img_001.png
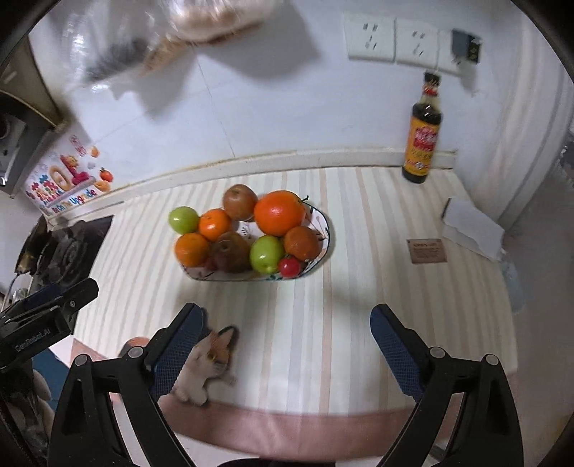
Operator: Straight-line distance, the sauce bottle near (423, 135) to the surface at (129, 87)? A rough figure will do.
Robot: It's about 60 centimetres.
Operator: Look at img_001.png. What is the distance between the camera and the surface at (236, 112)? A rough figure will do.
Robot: 38 centimetres or so.
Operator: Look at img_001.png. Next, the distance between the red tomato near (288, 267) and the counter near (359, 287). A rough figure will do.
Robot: Around 11 centimetres.
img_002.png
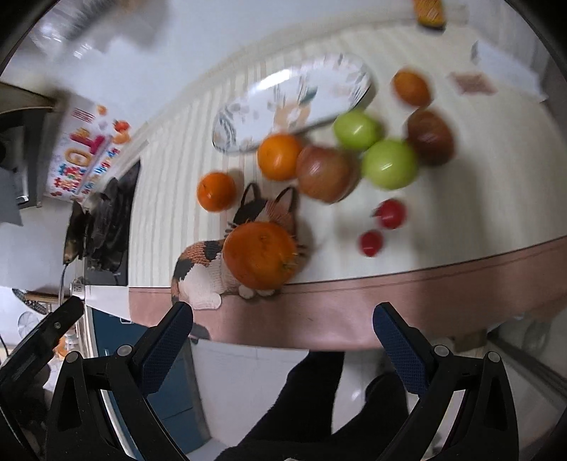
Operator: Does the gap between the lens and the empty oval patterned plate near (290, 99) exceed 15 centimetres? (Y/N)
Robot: Y
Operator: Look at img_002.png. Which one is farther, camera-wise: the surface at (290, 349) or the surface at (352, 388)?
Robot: The surface at (352, 388) sits farther back.
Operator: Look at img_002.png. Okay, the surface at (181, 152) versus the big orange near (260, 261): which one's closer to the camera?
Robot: The big orange near (260, 261).
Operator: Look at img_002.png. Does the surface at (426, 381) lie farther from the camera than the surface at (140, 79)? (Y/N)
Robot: N
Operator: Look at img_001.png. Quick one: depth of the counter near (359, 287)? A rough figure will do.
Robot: About 32 centimetres from the camera.
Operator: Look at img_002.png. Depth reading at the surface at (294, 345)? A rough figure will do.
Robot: About 27 centimetres.
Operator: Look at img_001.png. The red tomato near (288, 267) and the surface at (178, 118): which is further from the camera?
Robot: The surface at (178, 118) sits farther back.
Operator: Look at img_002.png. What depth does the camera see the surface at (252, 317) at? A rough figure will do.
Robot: Somewhere near 30 centimetres.
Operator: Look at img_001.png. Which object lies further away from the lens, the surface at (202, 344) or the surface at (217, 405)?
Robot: The surface at (202, 344) is the more distant one.
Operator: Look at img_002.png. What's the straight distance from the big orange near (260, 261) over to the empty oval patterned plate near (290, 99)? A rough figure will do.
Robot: That's roughly 29 centimetres.
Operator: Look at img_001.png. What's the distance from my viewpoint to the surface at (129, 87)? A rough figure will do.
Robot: Estimated at 29 centimetres.
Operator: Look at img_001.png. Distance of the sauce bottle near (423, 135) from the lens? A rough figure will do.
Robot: The camera is 32 centimetres from the sauce bottle near (423, 135).
